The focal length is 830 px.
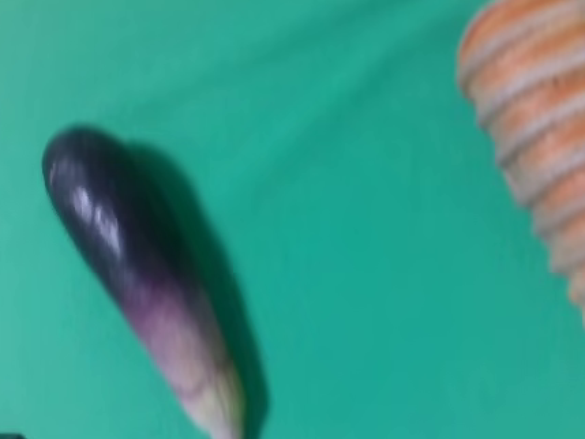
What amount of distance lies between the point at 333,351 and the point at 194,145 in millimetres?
127

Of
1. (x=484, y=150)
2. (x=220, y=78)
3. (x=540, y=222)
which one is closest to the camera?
(x=540, y=222)

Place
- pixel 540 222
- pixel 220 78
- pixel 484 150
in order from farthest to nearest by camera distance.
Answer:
pixel 220 78
pixel 484 150
pixel 540 222

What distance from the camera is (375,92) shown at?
1.317 ft

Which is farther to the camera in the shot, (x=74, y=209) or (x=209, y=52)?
(x=209, y=52)

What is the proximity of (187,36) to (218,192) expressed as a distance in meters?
0.086

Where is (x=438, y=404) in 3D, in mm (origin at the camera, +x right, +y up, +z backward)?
(65, -83, -367)

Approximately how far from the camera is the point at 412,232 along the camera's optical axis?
383 mm

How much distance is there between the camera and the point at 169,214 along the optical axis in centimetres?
38.3

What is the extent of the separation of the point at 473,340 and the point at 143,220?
15.6 centimetres

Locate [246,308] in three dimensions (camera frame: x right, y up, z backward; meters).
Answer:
(-0.022, -0.043, -0.401)

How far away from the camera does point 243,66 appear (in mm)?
426

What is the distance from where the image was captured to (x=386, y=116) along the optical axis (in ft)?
1.305

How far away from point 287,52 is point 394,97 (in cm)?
6.1

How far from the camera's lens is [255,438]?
1.274 feet

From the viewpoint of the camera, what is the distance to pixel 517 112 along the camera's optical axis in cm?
33.8

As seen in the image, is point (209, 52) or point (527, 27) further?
point (209, 52)

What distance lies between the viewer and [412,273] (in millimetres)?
380

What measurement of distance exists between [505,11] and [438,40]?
0.170 ft

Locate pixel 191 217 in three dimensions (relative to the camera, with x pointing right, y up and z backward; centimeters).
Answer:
(-5.0, 0.1, -41.8)

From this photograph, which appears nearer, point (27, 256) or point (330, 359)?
point (330, 359)

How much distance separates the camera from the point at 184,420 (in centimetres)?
40.1

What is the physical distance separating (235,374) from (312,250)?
0.070 meters
